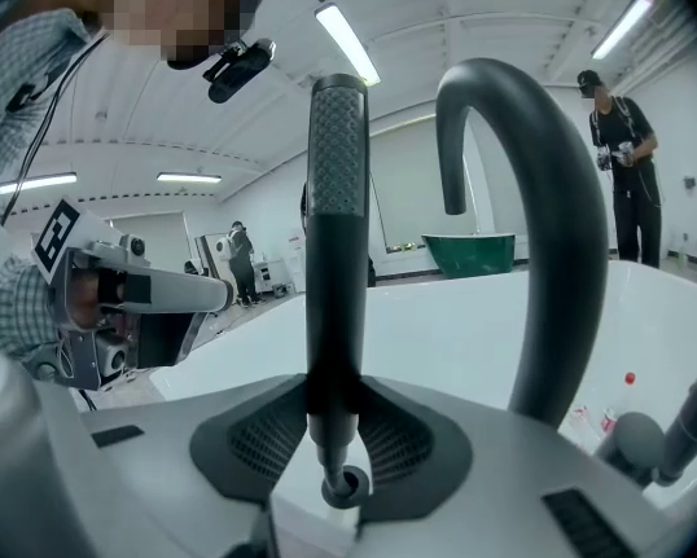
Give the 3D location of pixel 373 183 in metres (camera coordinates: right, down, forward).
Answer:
(0.459, -1.673, 3.212)

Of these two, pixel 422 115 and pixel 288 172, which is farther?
pixel 288 172

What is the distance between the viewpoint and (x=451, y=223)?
2.977 meters

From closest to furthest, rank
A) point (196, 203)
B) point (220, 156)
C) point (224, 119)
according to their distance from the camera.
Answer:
point (224, 119)
point (220, 156)
point (196, 203)

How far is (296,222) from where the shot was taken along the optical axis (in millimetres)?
3783

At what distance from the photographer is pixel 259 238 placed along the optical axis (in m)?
4.203

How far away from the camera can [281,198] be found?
3745mm

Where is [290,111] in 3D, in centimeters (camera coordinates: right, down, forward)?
(-80.9, -248.8, 228.2)

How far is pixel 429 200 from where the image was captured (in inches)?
118.11

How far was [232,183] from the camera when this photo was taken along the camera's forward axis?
3.950 metres

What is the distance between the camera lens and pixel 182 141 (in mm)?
1946

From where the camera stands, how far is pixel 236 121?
2.072 meters

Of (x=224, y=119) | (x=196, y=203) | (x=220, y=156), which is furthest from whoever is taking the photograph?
(x=196, y=203)

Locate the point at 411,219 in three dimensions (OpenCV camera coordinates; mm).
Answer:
(1078, -1009, 3197)

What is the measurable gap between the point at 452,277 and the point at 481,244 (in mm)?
616

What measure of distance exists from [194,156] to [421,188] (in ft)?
12.425

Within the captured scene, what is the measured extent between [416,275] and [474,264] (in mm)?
1060

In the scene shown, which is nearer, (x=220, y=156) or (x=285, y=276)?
(x=220, y=156)

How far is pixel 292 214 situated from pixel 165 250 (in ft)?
10.158

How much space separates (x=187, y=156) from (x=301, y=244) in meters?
2.582

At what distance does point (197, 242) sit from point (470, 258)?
209.79 inches

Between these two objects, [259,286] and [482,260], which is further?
[259,286]

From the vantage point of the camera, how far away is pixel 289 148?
3.232 metres
